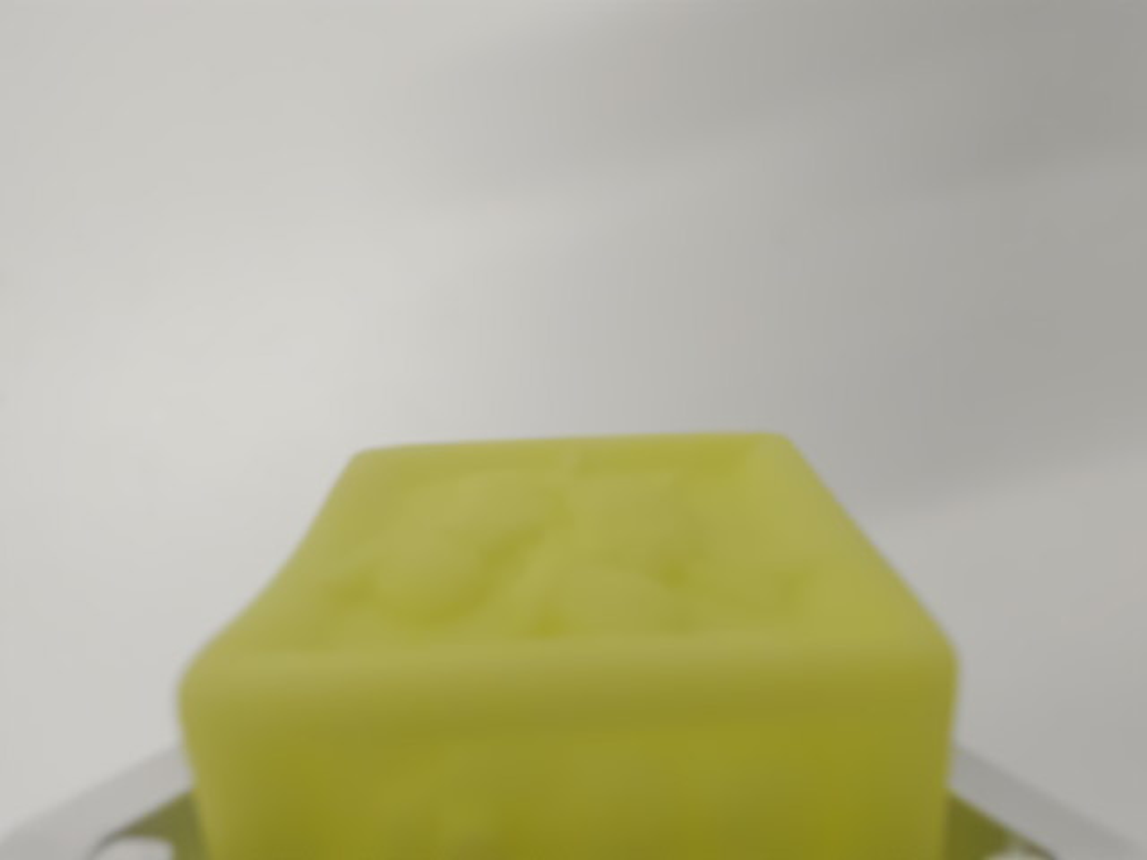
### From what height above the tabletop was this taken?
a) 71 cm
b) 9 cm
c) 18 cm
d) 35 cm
d) 35 cm

